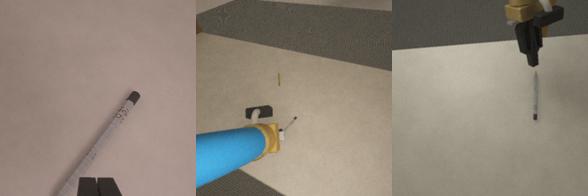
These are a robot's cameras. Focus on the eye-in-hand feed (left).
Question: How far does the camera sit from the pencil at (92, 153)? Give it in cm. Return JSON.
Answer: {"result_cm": 18.2}

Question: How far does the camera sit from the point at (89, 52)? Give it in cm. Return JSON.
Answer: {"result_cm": 24.7}

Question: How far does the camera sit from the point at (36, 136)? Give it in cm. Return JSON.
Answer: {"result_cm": 18.9}

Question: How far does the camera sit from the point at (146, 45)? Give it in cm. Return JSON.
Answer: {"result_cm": 26.9}

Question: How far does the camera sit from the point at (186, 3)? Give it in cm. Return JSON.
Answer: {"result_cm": 32.4}

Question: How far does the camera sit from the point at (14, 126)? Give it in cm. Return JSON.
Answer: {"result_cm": 18.9}

